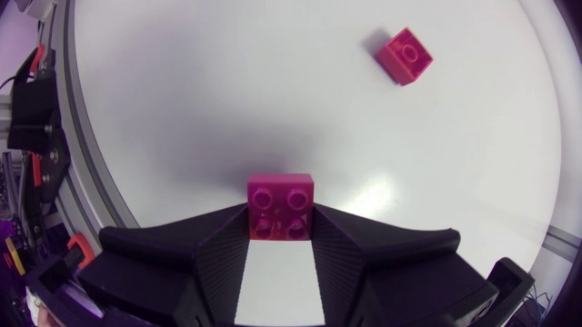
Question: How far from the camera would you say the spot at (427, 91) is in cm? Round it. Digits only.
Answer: 13

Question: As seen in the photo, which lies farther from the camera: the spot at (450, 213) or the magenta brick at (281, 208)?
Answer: spot at (450, 213)

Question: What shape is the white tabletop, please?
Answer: Round

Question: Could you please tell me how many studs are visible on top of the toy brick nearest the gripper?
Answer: Four studs

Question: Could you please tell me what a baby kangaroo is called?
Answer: A joey

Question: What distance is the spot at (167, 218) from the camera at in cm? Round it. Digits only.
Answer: 14

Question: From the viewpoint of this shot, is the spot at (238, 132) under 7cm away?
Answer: Nope

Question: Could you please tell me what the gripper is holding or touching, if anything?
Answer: The gripper is holding a pinkish-red toy brick between its black fingers.

